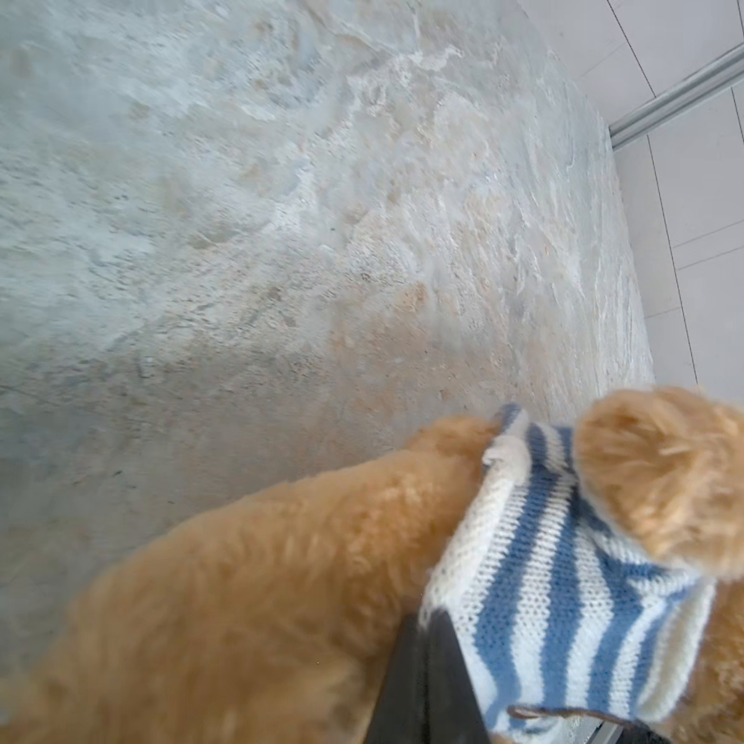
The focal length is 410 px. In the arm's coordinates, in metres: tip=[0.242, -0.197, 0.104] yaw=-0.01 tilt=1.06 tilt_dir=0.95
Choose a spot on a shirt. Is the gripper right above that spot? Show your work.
Shirt: at (552, 580)
Spot straight below the gripper: (238, 602)
Gap right in the picture ≈ 0.021 m
Gap up in the picture ≈ 0.011 m
Picture right, in the arm's axes = (cos(yaw), sin(yaw)) = (cos(-0.01), sin(-0.01)) = (1.000, -0.010)
Picture up, in the arm's axes = (-sin(yaw), cos(yaw)) = (0.010, 1.000)
Move = gap right × picture right + gap up × picture up = 0.021 × (1.000, -0.010) + 0.011 × (0.010, 1.000) = (0.021, 0.011) m
Target = tip + move = (0.242, -0.197) + (0.021, 0.011) = (0.263, -0.186) m
Distance to move = √(0.021² + 0.011²) = 0.024 m
Lined up (within 0.02 m)? 0.024 ≥ 0.02, so no
